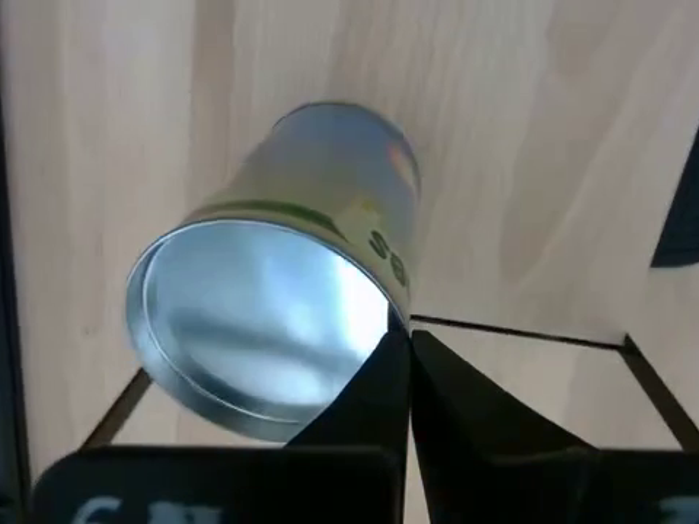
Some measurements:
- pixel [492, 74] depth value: 19.3 centimeters
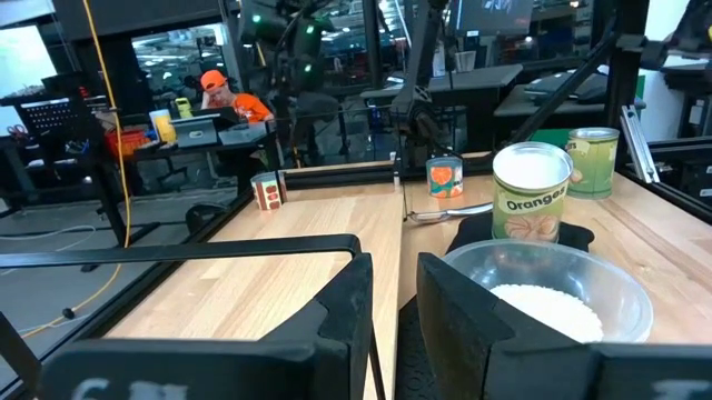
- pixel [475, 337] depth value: 6.3 centimeters
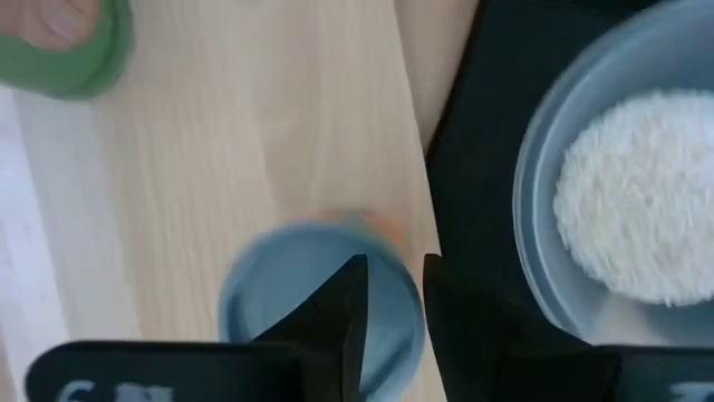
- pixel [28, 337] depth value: 24.5 centimeters
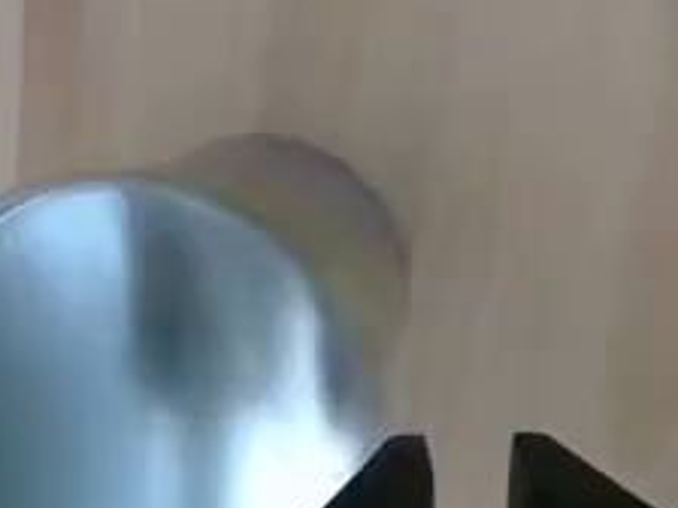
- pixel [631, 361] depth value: 22.0 centimeters
